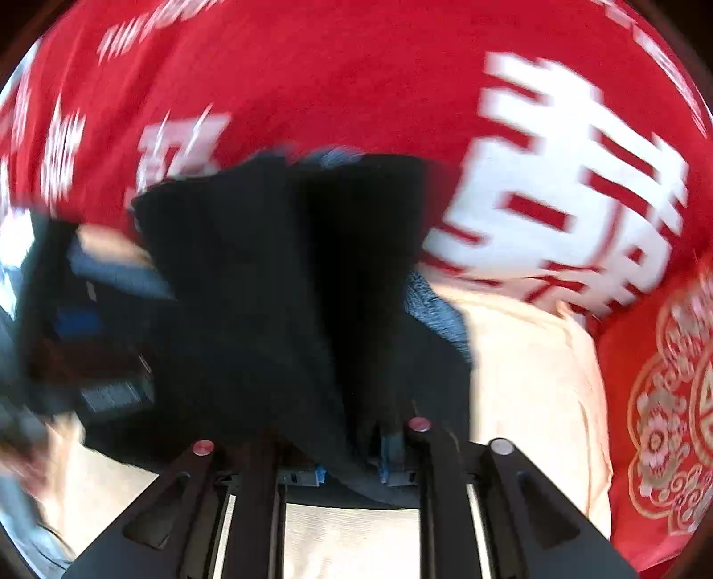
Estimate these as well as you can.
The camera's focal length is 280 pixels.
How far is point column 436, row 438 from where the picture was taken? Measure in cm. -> about 7.5 centimetres
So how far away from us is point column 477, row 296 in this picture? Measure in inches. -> about 11.7 inches
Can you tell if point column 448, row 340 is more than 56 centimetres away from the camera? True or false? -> false
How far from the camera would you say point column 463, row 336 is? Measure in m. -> about 0.267 metres
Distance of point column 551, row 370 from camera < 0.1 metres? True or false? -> false
